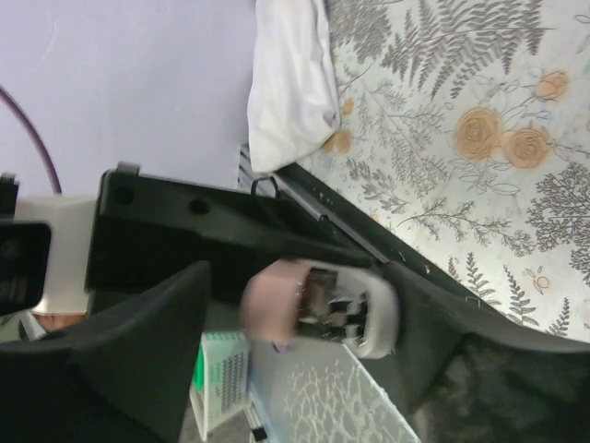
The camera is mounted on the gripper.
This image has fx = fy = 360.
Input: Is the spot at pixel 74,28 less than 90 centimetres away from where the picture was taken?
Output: Yes.
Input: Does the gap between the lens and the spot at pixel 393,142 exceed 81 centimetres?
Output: No.
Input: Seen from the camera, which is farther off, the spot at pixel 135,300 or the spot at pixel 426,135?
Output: The spot at pixel 426,135.
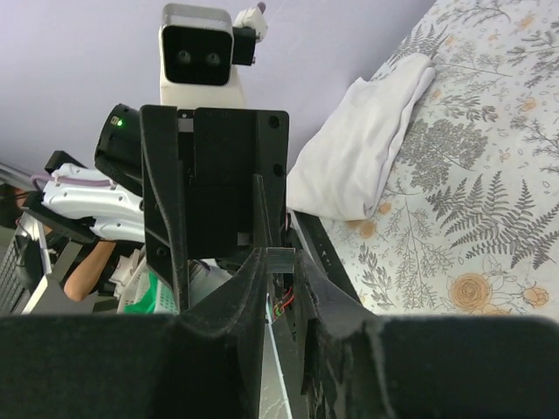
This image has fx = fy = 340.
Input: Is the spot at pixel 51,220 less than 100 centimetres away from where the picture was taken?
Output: Yes.
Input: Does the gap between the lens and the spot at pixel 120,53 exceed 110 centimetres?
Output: No.
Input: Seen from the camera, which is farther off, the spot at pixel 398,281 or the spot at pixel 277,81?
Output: The spot at pixel 277,81.
